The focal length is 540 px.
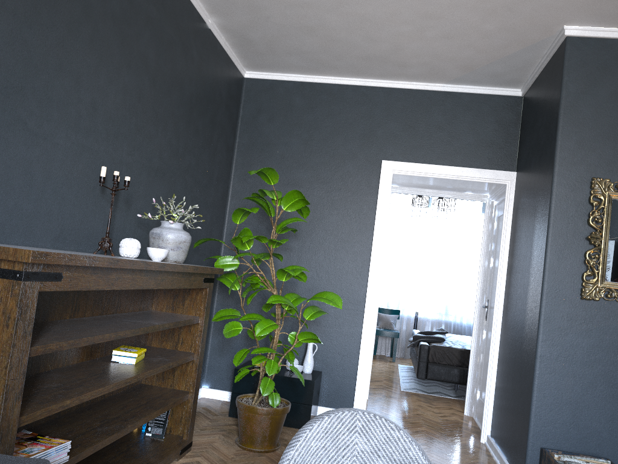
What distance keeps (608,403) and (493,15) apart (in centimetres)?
254

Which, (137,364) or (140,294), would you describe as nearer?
(137,364)

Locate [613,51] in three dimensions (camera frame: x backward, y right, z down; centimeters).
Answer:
(-344, 196, -122)

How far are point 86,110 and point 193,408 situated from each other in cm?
188

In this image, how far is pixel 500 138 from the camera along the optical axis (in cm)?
462

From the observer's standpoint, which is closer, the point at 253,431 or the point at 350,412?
the point at 350,412

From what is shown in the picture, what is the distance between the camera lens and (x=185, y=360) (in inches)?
127

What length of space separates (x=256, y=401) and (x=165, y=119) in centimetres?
199

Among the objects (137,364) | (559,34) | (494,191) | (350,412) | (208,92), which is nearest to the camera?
(350,412)

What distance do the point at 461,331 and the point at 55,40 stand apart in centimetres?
782

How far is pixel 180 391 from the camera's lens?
3.37 m

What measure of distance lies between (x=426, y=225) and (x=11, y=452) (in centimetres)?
846

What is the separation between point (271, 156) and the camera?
4.90 meters

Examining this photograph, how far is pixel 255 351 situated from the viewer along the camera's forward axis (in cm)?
344

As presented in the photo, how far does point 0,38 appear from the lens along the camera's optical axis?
2019 mm

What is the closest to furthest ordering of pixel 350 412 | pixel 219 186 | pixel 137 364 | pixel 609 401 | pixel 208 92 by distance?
pixel 350 412 → pixel 137 364 → pixel 609 401 → pixel 208 92 → pixel 219 186

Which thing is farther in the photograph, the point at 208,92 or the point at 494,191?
the point at 494,191

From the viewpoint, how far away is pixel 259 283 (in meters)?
3.74

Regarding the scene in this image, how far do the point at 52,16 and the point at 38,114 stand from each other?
1.40 feet

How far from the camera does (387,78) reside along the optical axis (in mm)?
4737

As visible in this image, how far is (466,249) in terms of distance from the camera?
895 cm

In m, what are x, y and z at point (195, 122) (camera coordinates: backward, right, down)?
(-3.96, -0.84, -0.87)

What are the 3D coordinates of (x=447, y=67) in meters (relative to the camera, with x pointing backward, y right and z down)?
(-4.34, 1.12, -1.40)
